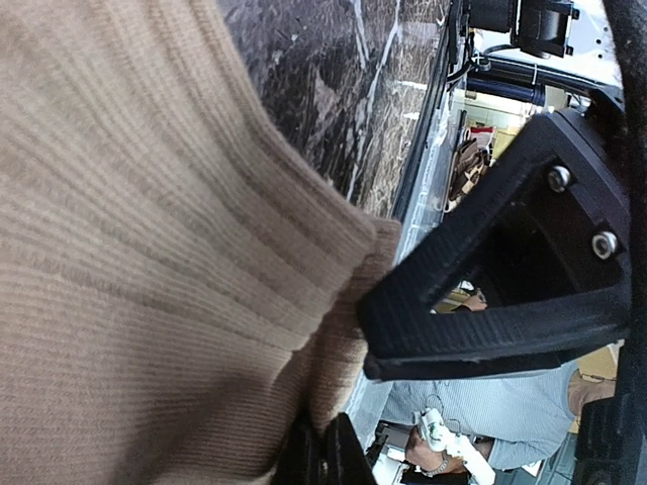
1. dist the surface at (372, 178) to the sock at (131, 263), in cm? Reply in plain English.
Close to 12.8 centimetres.
2. The sock at (131, 263) — depth, in cm? Reply in plain English.
Approximately 4.7 centimetres.
3. The surface at (507, 266) vs the surface at (372, 178): is the first one farther from the camera? Return a boolean.
false
4. Camera-to-surface at (99, 153) range, in cm? Reply in plain English.
Around 3.8 centimetres.
